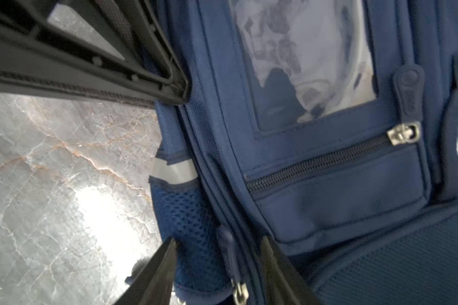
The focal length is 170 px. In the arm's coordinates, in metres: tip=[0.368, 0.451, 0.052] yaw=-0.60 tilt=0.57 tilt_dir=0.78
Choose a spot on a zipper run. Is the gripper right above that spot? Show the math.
Zipper run: pixel (404, 134)
Where the gripper would land: (214, 243)
Offset right in the picture ≈ 0.122 m
Offset up in the picture ≈ 0.061 m
Picture right, in the arm's axes = (cos(yaw), sin(yaw)) = (cos(-0.60), sin(-0.60)) = (0.825, -0.565)
Picture up, in the arm's axes = (-sin(yaw), cos(yaw)) = (0.565, 0.825)
Move = offset right · picture right + offset up · picture up = 0.122 · (0.825, -0.565) + 0.061 · (0.565, 0.825) = (0.135, -0.019) m
Goal = tip + move = (0.368, 0.451) + (0.135, -0.019) = (0.503, 0.432) m
Distance to move = √(0.135² + (-0.019)²) = 0.136 m
Lined up (within 0.02 m)? 0.136 ≥ 0.02, so no
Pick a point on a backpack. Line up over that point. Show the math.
Backpack: pixel (328, 180)
Where the gripper would land: (214, 243)
Offset right in the picture ≈ 0.073 m
Offset up in the picture ≈ 0.034 m
Picture right, in the arm's axes = (cos(yaw), sin(yaw)) = (cos(-0.60), sin(-0.60)) = (0.825, -0.565)
Picture up, in the arm's axes = (-sin(yaw), cos(yaw)) = (0.565, 0.825)
Move = offset right · picture right + offset up · picture up = 0.073 · (0.825, -0.565) + 0.034 · (0.565, 0.825) = (0.079, -0.013) m
Goal = tip + move = (0.368, 0.451) + (0.079, -0.013) = (0.447, 0.438) m
Distance to move = √(0.079² + (-0.013)²) = 0.080 m
Lined up already (within 0.02 m)? 0.080 ≥ 0.02, so no
